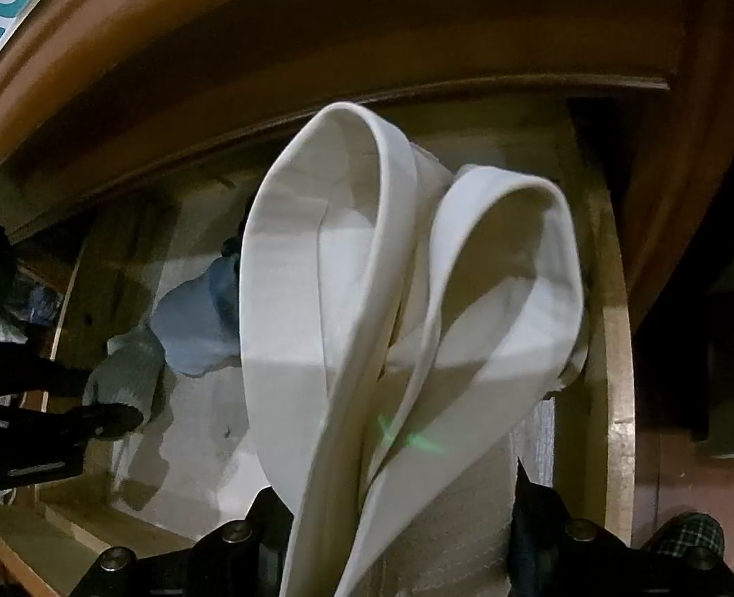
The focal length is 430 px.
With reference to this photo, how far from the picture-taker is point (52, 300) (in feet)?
2.707

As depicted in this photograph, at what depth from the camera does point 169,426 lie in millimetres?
273

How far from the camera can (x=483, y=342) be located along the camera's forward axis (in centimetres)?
7.6

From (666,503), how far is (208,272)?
19.03 inches

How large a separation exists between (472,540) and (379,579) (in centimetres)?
2.2

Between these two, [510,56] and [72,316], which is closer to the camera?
[510,56]

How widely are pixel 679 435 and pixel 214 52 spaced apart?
0.513 metres

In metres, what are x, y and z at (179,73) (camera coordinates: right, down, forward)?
(-0.057, -0.068, 0.106)

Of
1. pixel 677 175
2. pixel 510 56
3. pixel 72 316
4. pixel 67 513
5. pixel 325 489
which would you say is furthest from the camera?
pixel 72 316

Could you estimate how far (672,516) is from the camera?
1.073 feet

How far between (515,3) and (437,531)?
11.9cm

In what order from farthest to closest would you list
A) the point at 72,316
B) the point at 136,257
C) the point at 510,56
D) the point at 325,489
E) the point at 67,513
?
1. the point at 136,257
2. the point at 72,316
3. the point at 67,513
4. the point at 510,56
5. the point at 325,489

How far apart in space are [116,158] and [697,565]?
0.221 m

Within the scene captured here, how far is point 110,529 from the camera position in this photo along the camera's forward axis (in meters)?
0.209

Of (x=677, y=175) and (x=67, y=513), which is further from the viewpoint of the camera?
(x=67, y=513)

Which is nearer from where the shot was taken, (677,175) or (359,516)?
(359,516)

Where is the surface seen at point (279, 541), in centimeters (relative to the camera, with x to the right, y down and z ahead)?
(-1.9, 4.9, 7.6)

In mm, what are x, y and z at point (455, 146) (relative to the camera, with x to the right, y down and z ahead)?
(57, -103, 270)

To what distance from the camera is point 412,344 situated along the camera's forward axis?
0.242 ft

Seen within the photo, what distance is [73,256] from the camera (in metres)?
0.291

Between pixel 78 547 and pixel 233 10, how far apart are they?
267 millimetres

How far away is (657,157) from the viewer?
0.382 feet

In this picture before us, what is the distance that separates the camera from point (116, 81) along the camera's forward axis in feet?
0.342
